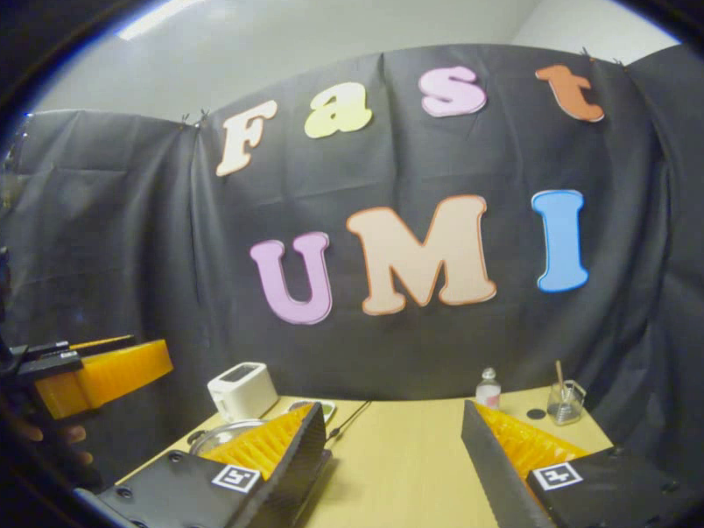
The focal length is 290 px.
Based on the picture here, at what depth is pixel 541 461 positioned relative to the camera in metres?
0.058

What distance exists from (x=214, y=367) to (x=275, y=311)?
0.349 meters

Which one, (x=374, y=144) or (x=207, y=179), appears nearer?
(x=374, y=144)

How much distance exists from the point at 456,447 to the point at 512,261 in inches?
21.58

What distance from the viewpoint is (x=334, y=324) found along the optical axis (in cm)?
80.1

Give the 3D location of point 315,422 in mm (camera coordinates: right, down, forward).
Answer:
(-21, 87, 116)

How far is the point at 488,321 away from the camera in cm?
66.2

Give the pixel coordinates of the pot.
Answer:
[218, 435]

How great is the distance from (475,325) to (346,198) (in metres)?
0.529

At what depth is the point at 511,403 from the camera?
59.7cm

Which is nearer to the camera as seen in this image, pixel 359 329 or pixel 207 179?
pixel 359 329

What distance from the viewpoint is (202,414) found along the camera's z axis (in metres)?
0.812

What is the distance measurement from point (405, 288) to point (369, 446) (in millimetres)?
481

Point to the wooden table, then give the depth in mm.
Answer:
[402,490], 374 mm

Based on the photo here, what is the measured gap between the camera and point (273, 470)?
70 mm

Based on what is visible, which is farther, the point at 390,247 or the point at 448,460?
the point at 390,247

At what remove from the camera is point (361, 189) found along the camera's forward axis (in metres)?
0.745

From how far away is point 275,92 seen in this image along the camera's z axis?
82.0cm

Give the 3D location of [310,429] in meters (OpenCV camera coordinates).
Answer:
(-0.022, 0.085, 0.107)

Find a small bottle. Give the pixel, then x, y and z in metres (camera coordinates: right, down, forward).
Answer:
(487, 389), at (0.305, 0.326, 0.528)

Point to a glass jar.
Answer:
[564,402]
